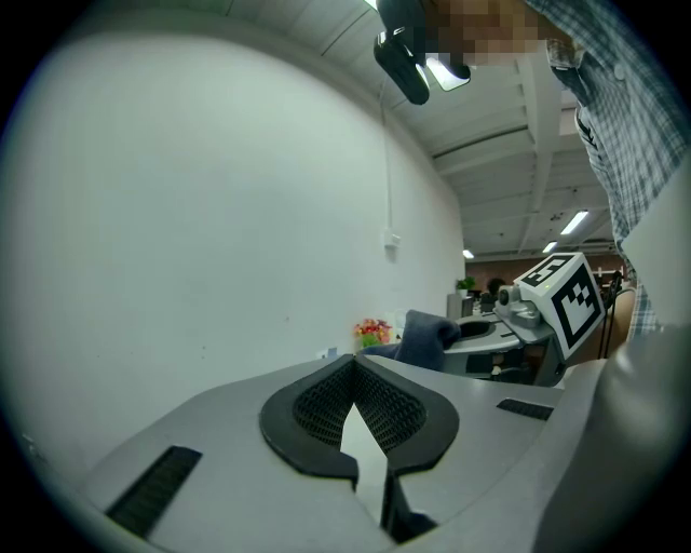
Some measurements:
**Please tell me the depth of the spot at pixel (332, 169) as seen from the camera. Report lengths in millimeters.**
629

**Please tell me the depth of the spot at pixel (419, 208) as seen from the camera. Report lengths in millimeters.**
1186

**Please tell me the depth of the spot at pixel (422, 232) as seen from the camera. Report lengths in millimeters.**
1191

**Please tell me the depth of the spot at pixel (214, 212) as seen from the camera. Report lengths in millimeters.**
356

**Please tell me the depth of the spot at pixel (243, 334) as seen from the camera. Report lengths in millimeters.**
398

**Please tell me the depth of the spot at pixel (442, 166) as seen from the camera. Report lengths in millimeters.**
1663

